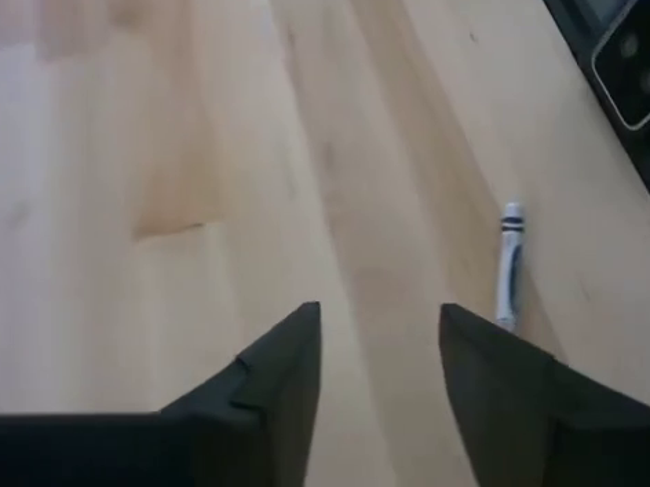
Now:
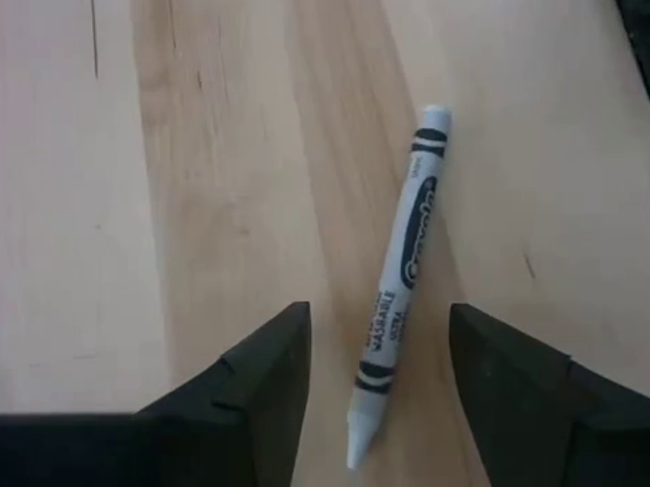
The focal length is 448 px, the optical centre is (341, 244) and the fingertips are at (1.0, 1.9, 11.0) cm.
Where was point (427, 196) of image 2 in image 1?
[518, 256]
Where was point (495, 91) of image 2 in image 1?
[547, 189]
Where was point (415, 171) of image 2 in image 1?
[507, 242]
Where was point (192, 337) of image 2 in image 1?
[380, 364]
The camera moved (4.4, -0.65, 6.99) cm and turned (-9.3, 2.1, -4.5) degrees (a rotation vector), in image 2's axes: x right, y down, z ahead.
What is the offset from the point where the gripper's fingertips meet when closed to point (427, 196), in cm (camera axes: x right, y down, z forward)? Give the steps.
Match in image 1: (518, 256)
Lens distortion: small
Corrected for the turn = (518, 256) rotated by (9.3, -2.1, 4.5) degrees = (502, 197)
Shift in x = 502 − 427 = 75 px
Pixels from centre = 502 − 341 = 161 px
Depth = (focal length × move right − pixels from centre × move ahead) ÷ shift = (448 × 4.4 − 161 × 6.99) ÷ 75 = (1971.2 − 1125.39) ÷ 75 = 845.81 ÷ 75 = 11.3 cm
Right of the camera = (x − centre x) × depth ÷ focal length = (427 − 341) × 11.3 ÷ 448 = 2.2 cm
Down from the camera = (y − centre y) × depth ÷ focal length = (196 − 244) × 11.3 ÷ 448 = -1.2 cm
Offset = (right, down, depth) − fingertips = (2.2, -1.2, 11.3) − (1.0, 1.9, 11.0) = (1.2, -3.1, 0.3) cm
Would closing now pinch that exact spot? no
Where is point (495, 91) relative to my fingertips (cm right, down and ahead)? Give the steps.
Match in image 1: (547, 189)
Lens distortion: small
Corrected for the turn = (547, 189) rotated by (9.3, -2.1, 4.5) degrees = (540, 131)
Shift in x = 540 − 495 = 45 px
Pixels from centre = 540 − 341 = 199 px
Depth = (focal length × move right − pixels from centre × move ahead) ÷ shift = (448 × 4.4 − 199 × 6.99) ÷ 45 = (1971.2 − 1391.01) ÷ 45 = 580.19 ÷ 45 = 12.9 cm
Right of the camera = (x − centre x) × depth ÷ focal length = (495 − 341) × 12.9 ÷ 448 = 4.4 cm
Down from the camera = (y − centre y) × depth ÷ focal length = (91 − 244) × 12.9 ÷ 448 = -4.4 cm
Offset = (right, down, depth) − fingertips = (4.4, -4.4, 12.9) − (1.0, 1.9, 11.0) = (3.4, -6.3, 1.9) cm
Would closing now pinch that exact spot? no
